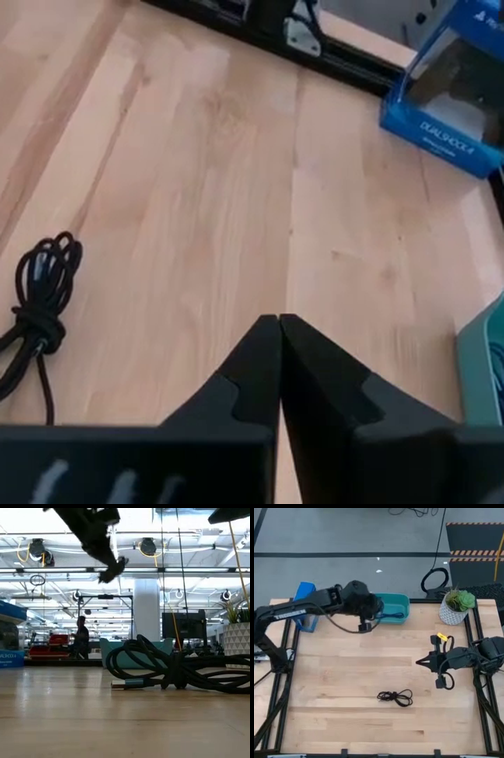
<question>how far away is the spot at pixel (464, 133) from the spot at pixel (121, 24)
Answer in centimetres. Roughly is fine. Don't use digits.</question>
<answer>Forty-five centimetres</answer>
<question>The spot at pixel (420, 227) — depth in centimetres? Roughly is fine. Don't use digits.</question>
<answer>Fifty-three centimetres</answer>
<question>Can you measure the spot at pixel (323, 262) to the spot at pixel (420, 227) in centimetres? Roughly is fine. Don't use digits.</question>
<answer>Fifteen centimetres</answer>
<question>Tell me the distance between the camera and the spot at pixel (193, 43). Answer in centimetres. Roughly is fine. Don't use digits.</question>
<answer>Fifty-six centimetres</answer>
<question>How much more distant from the viewpoint is the spot at pixel (464, 133) than the spot at pixel (323, 262) in centimetres? Roughly is fine. Don't use digits.</question>
<answer>Fifteen centimetres</answer>
<question>Let me know whether the spot at pixel (214, 301) is farther from the camera than 17 centimetres.</question>
<answer>Yep</answer>
<question>Calculate the distance from the spot at pixel (214, 301) to the spot at pixel (193, 43). Answer in centimetres. Roughly is fine. Don't use digits.</question>
<answer>Thirty-five centimetres</answer>
